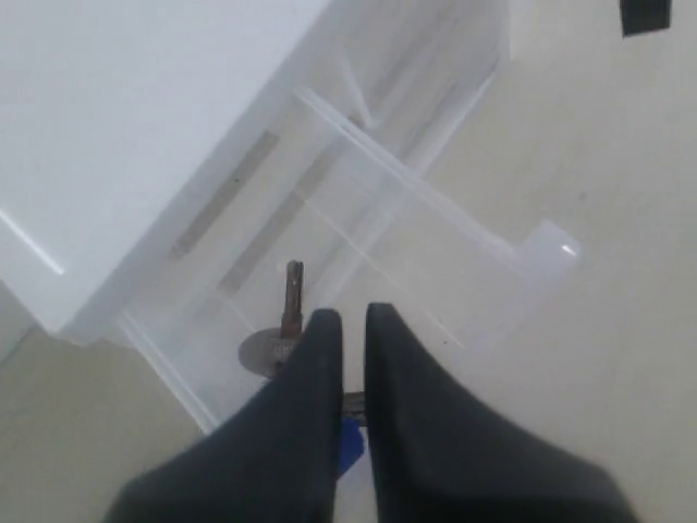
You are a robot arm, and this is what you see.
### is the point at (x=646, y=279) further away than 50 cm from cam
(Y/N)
N

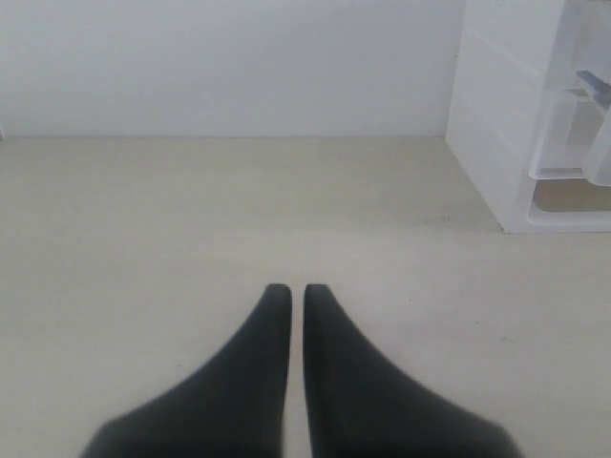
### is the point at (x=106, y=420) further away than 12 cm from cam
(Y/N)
Y

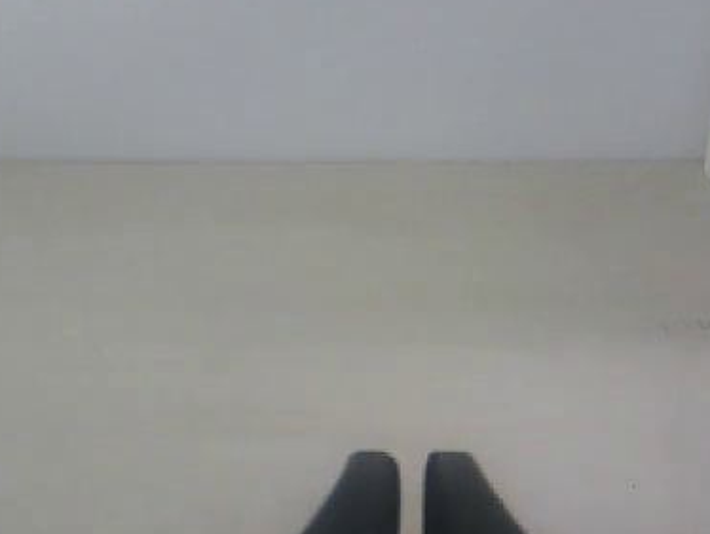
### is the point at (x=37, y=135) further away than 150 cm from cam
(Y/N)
N

